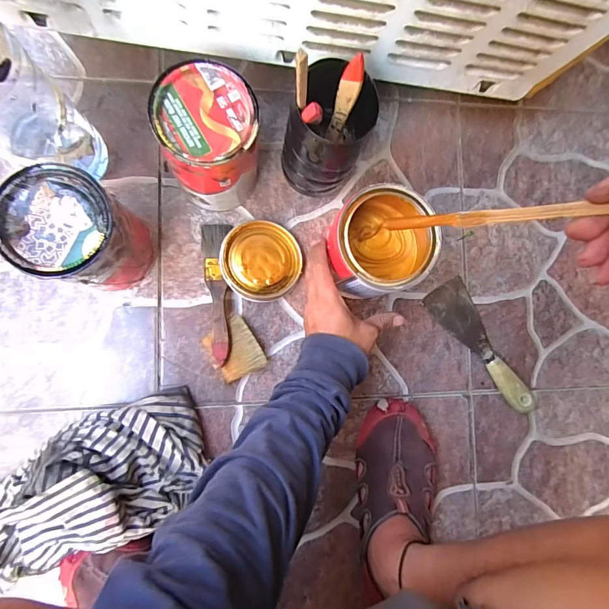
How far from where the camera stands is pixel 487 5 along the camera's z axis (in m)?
0.338

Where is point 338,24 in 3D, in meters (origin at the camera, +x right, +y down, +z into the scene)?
(0.031, -0.262, 0.361)

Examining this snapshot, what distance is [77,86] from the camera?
48.6cm

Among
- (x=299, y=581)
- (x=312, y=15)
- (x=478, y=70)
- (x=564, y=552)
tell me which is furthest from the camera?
(x=299, y=581)

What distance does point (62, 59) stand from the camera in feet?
1.603

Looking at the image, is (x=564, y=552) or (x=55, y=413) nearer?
(x=564, y=552)

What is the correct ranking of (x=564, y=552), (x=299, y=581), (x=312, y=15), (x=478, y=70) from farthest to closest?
(x=299, y=581) > (x=478, y=70) > (x=312, y=15) > (x=564, y=552)

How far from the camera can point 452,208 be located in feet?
1.737

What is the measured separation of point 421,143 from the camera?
0.527 metres

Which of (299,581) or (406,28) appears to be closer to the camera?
(406,28)

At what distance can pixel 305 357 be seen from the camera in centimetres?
38.4

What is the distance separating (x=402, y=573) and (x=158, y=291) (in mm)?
411

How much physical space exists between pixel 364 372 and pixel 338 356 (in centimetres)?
3.6

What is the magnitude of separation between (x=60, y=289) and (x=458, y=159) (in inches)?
21.42

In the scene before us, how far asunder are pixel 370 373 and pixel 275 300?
155mm

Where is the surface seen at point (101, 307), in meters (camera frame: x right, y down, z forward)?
(-0.244, 0.004, 0.464)

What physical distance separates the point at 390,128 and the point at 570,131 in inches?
10.91

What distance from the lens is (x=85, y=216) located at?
349mm

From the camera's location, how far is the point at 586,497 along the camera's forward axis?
20.93 inches

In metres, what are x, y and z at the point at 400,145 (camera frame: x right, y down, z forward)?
(0.131, -0.217, 0.525)

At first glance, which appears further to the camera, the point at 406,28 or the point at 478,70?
the point at 478,70

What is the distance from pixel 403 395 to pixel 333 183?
11.21 inches

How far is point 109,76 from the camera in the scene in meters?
0.496
